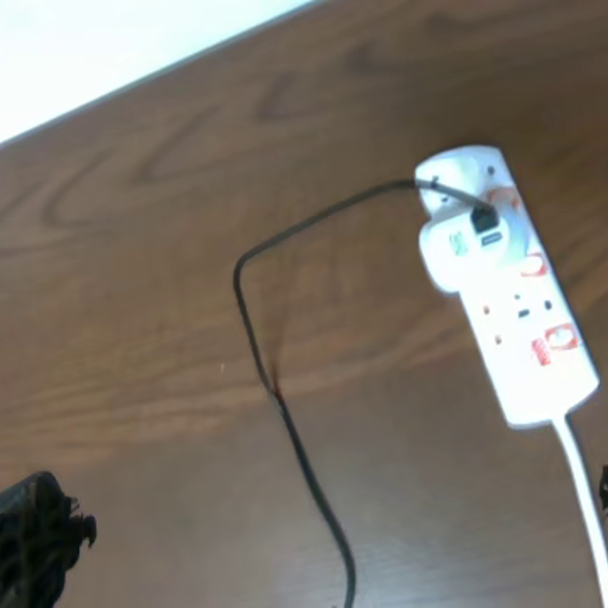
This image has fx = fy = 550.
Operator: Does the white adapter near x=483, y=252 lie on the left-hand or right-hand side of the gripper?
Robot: right
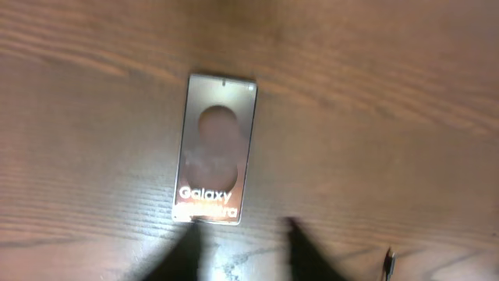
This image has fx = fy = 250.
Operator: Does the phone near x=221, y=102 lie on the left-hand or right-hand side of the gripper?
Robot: left
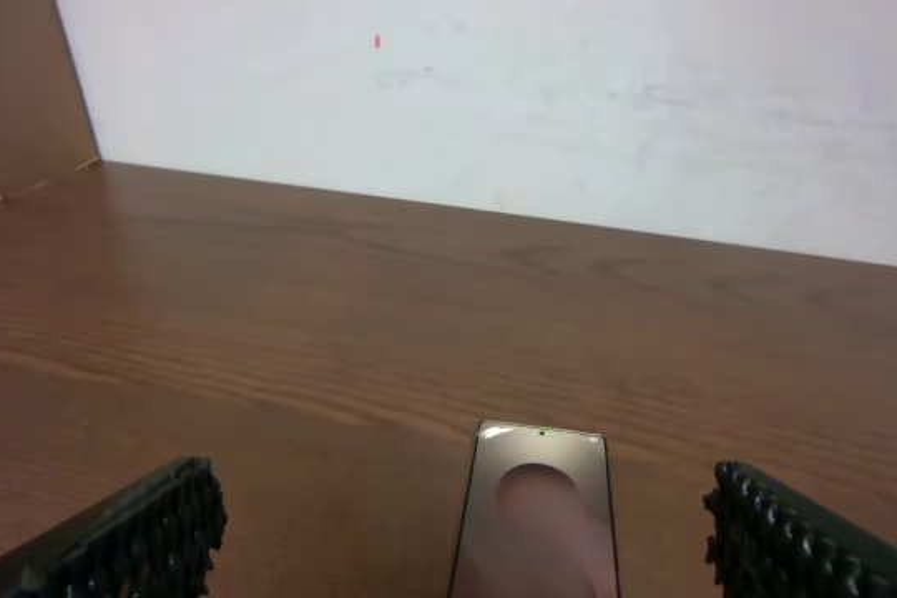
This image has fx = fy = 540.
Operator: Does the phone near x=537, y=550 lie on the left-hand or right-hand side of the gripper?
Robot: right
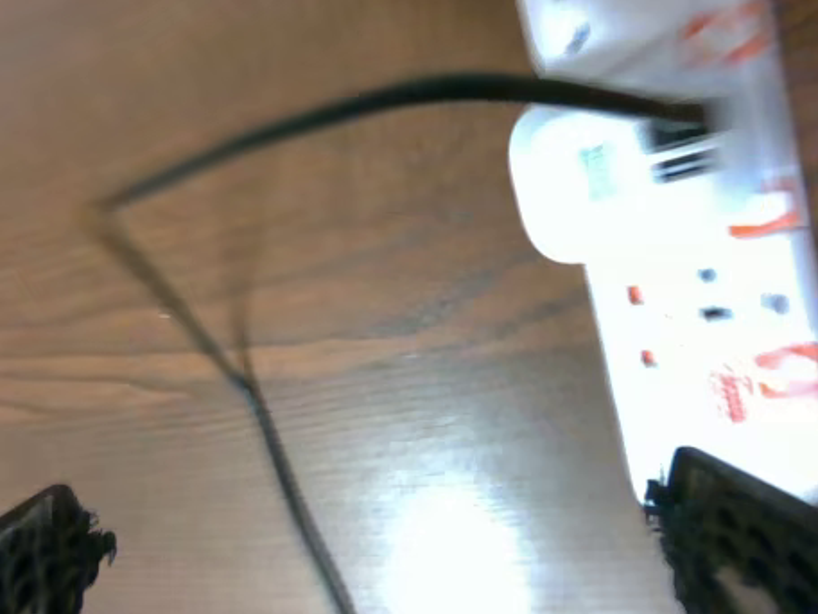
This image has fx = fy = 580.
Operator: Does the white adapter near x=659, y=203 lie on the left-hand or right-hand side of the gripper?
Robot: right
